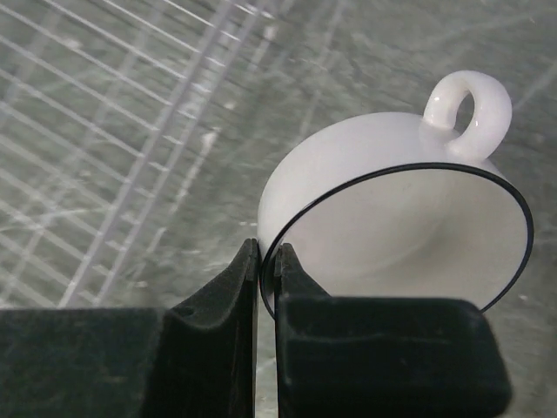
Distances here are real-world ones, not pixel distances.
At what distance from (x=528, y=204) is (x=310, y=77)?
240 mm

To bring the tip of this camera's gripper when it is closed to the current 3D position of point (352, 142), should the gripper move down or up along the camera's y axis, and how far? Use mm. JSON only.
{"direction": "up", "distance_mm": 41}

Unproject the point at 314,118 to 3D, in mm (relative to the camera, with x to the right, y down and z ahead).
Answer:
(29, -86, 334)

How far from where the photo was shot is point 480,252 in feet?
0.512

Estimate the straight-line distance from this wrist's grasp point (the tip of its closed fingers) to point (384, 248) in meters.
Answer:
0.058

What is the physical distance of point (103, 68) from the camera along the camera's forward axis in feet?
1.152

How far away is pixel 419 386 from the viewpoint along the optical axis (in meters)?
0.029

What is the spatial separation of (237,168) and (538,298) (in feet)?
1.021

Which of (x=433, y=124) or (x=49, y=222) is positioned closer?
(x=433, y=124)

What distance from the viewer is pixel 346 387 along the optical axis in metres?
0.029

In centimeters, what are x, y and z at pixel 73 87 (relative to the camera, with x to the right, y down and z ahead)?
(-22.1, -12.4, 35.3)

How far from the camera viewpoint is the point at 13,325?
3.3cm

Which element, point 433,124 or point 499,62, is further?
point 499,62

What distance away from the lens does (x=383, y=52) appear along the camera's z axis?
330 mm

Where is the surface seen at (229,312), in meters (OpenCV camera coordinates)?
(-0.012, 0.022, 0.072)

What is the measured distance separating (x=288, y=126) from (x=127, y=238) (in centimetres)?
19.8

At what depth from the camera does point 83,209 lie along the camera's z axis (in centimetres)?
35.1

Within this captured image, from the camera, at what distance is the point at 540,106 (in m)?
0.319

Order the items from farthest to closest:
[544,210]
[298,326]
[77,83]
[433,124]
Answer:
[77,83] → [544,210] → [433,124] → [298,326]

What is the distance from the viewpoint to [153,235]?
0.345m

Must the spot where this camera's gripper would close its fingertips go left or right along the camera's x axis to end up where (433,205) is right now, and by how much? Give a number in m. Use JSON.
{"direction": "right", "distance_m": 0.071}

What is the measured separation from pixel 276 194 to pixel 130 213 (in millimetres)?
260

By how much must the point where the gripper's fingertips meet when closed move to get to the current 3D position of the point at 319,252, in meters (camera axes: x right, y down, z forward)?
(0.020, 0.006, 0.019)

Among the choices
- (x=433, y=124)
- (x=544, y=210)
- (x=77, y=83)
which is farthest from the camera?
(x=77, y=83)

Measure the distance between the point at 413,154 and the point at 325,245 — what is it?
0.067 meters

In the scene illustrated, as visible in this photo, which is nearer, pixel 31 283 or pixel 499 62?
pixel 499 62

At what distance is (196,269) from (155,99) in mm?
177
